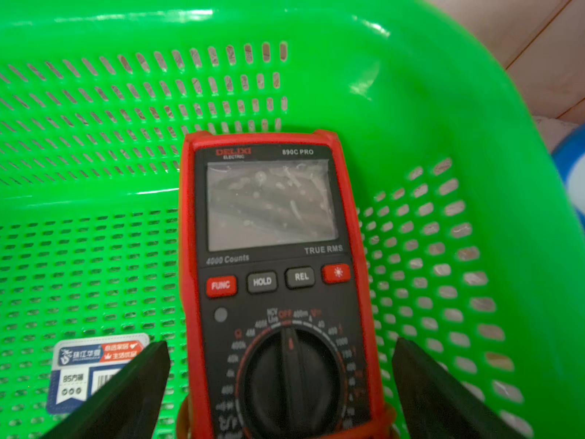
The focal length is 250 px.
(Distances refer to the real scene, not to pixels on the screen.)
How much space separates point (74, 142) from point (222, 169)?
8.8 centimetres

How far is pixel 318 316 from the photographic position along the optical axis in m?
0.093

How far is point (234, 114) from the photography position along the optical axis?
12.1 centimetres

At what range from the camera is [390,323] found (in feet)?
0.397

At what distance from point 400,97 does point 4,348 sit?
24.7 cm

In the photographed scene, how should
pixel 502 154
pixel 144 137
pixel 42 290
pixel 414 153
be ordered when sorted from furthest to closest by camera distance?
1. pixel 42 290
2. pixel 144 137
3. pixel 414 153
4. pixel 502 154

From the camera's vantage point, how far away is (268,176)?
0.356 ft

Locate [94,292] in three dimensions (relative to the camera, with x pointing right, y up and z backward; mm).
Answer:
(-124, -42, -150)

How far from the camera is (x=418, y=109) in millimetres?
91

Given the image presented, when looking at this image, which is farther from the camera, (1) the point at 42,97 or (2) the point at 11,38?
(1) the point at 42,97

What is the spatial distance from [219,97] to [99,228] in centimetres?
12.4

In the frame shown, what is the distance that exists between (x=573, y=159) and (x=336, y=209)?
7.2 centimetres

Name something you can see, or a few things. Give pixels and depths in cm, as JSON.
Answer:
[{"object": "basket", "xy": [440, 76], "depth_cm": 8.3}, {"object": "red multimeter", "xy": [273, 235], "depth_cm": 10.1}]

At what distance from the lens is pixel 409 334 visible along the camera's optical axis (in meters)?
0.111

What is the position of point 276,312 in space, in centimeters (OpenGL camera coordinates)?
(-0.6, -3.2, -9.2)

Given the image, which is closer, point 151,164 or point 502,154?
point 502,154

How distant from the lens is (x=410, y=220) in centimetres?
10.7

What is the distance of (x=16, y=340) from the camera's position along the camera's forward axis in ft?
0.466
